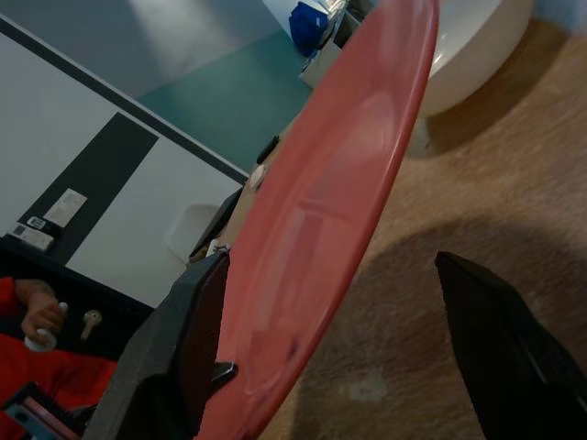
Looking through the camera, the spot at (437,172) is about 27.9 cm away.
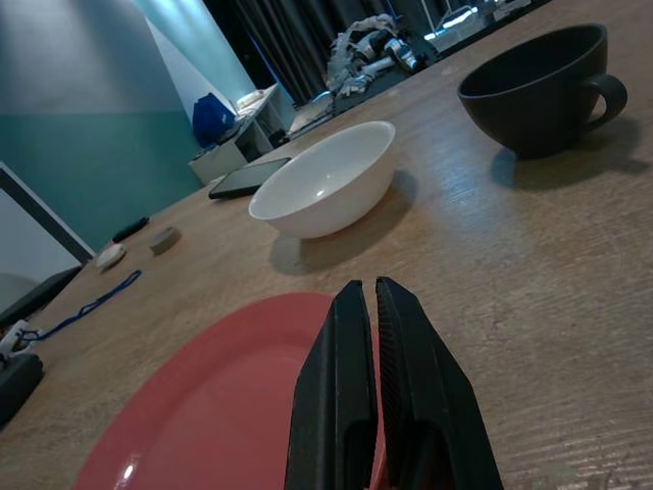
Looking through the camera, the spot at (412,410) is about 6.7 cm away.
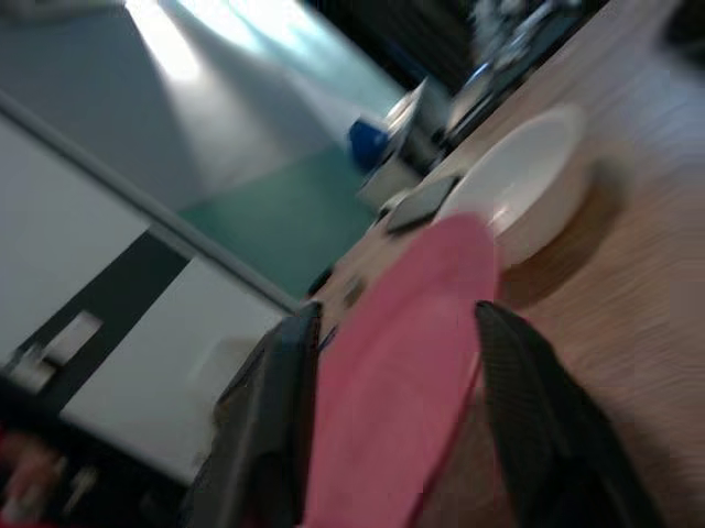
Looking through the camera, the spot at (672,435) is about 18.5 cm away.
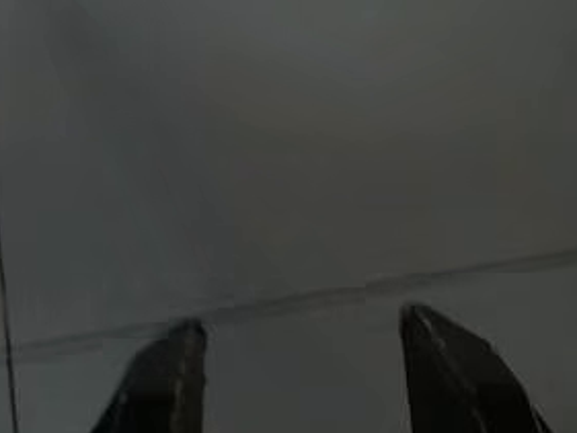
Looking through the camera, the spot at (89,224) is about 78.2 cm away.
